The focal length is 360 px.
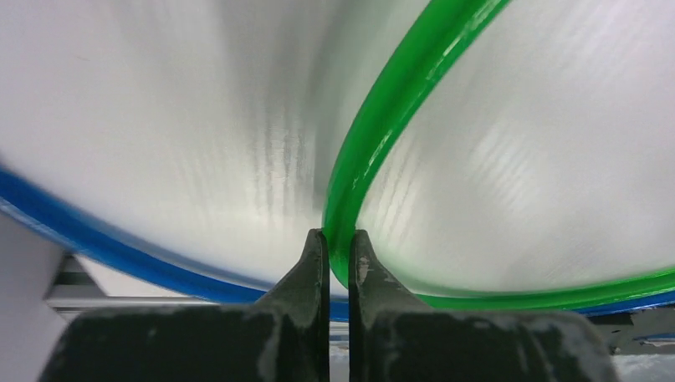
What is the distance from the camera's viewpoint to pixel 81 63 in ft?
0.34

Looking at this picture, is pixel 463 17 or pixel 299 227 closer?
pixel 463 17

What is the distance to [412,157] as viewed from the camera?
139mm

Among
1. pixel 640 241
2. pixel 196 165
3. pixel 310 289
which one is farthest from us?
pixel 640 241

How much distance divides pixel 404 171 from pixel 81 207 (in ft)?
0.45

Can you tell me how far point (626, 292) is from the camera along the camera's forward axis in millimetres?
237

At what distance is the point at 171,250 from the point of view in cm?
18.2

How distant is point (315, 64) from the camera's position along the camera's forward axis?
107 mm

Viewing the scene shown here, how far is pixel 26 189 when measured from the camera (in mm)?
141

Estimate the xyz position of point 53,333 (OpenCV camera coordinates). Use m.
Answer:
(-0.174, 0.087, 0.224)

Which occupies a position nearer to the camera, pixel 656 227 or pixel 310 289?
pixel 310 289

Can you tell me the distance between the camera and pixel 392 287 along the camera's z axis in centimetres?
8.6

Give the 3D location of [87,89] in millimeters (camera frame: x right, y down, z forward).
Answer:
(-76, -31, 111)

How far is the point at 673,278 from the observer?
0.23m

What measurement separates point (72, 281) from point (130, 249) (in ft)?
0.25

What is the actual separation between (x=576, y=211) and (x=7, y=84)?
0.749 feet

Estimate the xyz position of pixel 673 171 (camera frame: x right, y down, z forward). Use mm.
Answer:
(146, -8, 152)

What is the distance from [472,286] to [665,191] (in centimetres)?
11.4

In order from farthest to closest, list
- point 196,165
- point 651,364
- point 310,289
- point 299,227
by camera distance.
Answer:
1. point 651,364
2. point 299,227
3. point 196,165
4. point 310,289

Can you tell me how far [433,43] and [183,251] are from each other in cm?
15.3

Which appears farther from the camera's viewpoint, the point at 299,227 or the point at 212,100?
the point at 299,227

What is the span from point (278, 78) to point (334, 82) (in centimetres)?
1.7

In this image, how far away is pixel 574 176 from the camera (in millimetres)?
152
